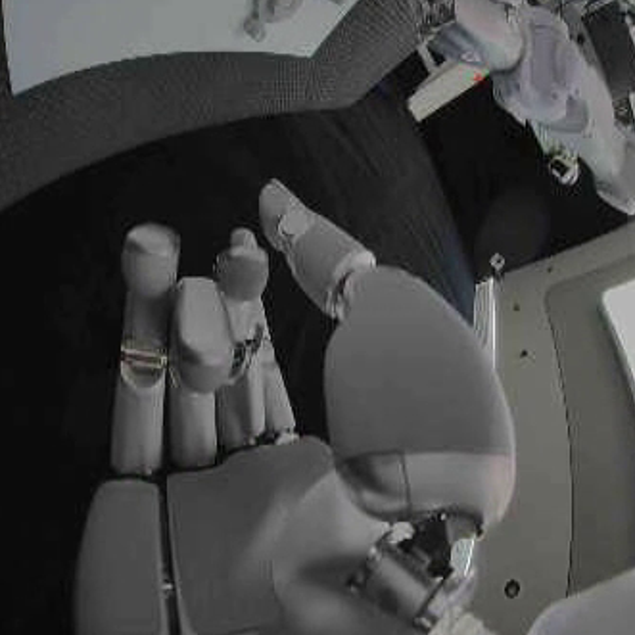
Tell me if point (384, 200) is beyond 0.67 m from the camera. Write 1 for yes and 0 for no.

1

